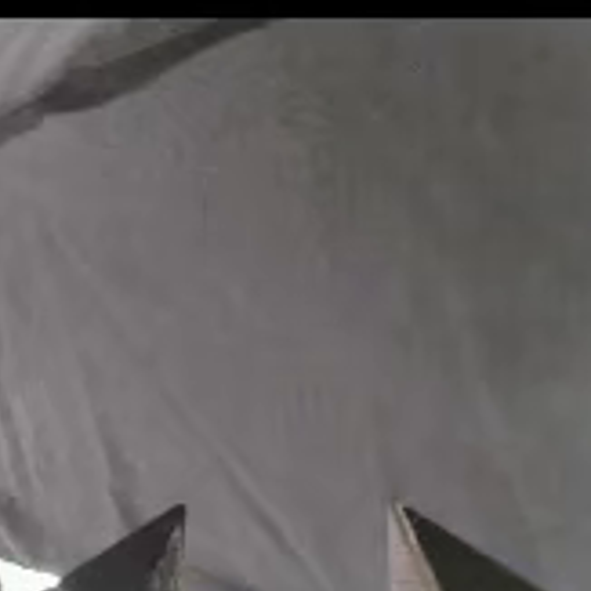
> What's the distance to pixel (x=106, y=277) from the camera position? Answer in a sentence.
Pixel (x=106, y=277) has a depth from the camera of 13.4 inches.
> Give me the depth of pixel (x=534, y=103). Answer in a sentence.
Seen from the camera, pixel (x=534, y=103) lies at a depth of 7.9 inches.
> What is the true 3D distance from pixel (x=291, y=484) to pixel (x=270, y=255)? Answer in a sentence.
distance from pixel (x=291, y=484) to pixel (x=270, y=255) is roughly 3.1 inches
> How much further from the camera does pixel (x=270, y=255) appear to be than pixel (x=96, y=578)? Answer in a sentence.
The depth gap between pixel (x=96, y=578) and the farther pixel (x=270, y=255) is 5.1 inches.
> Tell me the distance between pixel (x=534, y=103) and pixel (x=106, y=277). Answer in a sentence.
The distance from pixel (x=534, y=103) to pixel (x=106, y=277) is 7.8 inches.
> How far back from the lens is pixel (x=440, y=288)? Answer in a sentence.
From the lens, pixel (x=440, y=288) is about 9.0 inches away.
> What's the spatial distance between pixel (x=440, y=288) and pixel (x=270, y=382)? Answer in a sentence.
The distance separating pixel (x=440, y=288) and pixel (x=270, y=382) is roughly 3.1 inches.
